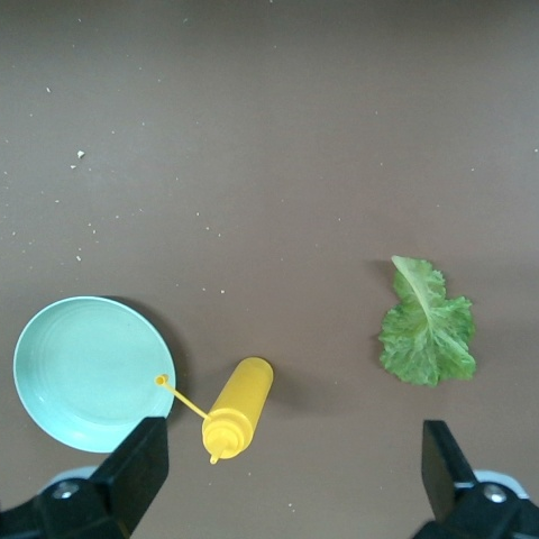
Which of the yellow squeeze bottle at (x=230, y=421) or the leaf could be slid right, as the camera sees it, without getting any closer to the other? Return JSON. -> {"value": "the leaf"}
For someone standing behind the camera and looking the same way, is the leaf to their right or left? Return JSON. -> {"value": "right"}
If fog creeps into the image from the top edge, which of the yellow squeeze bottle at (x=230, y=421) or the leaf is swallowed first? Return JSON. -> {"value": "the leaf"}
